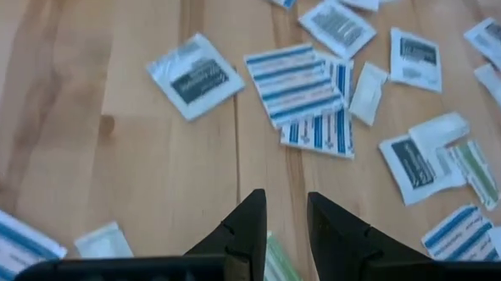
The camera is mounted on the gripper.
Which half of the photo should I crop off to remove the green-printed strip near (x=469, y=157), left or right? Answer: Right
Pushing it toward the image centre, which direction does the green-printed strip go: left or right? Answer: Left
